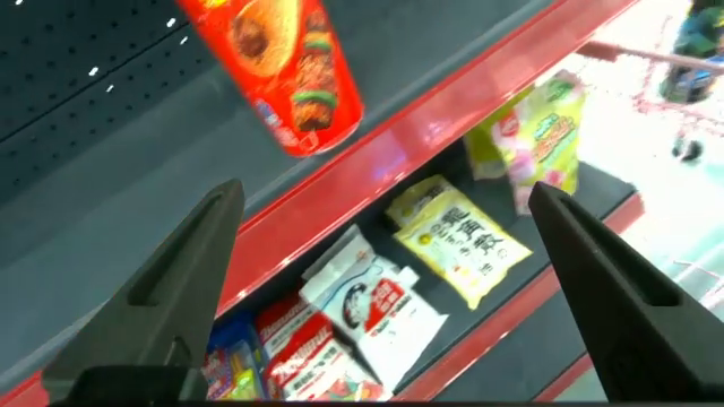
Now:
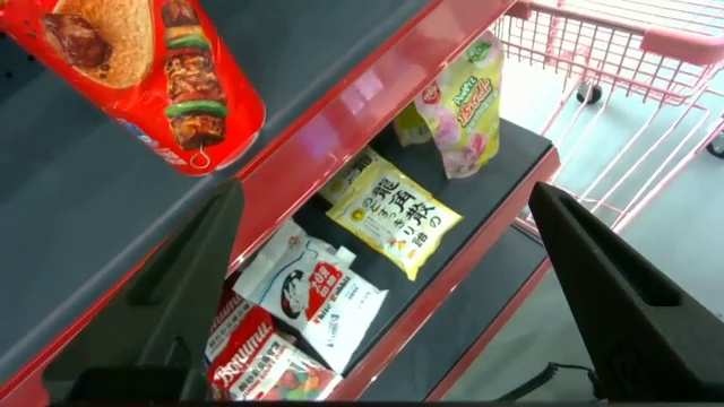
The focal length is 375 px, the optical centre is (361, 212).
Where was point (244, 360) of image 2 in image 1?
[302, 360]
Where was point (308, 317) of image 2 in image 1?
[366, 328]
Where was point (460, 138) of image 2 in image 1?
[536, 173]
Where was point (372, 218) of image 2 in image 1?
[439, 244]
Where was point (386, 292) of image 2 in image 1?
[446, 316]
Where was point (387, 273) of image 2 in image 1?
[448, 297]
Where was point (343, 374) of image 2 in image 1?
[394, 392]
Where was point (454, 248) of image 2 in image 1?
[520, 282]
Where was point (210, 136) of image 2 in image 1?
[320, 122]
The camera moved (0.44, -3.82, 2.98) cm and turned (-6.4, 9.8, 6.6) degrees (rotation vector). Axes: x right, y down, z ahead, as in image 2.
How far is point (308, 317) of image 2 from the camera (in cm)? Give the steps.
Same point in image 1: (366, 328)
Lens distortion: small
Without the rotation = (366, 328) rotated by (6.4, -9.8, -6.6) degrees = (313, 287)
Shift in y = 287 - 317 = -30 px
Pixels from centre = 287 - 212 = 75 px
Depth = (focal length × move down - pixels from centre × move ahead) / shift = (375 × (-3.82) - 75 × 2.98) / (-30) = (-1432.5 - 223.5) / (-30) = -1656 / (-30) = 55.2 cm
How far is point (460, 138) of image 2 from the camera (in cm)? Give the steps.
Same point in image 1: (536, 173)
Lens distortion: small
Without the rotation = (536, 173) rotated by (6.4, -9.8, -6.6) degrees = (458, 118)
Shift in y = 118 - 138 = -20 px
Pixels from centre = 118 - 212 = -94 px
Depth = (focal length × move down - pixels from centre × move ahead) / shift = (375 × (-3.82) - (-94) × 2.98) / (-20) = (-1432.5 - (-280.12)) / (-20) = -1152.38 / (-20) = 57.6 cm
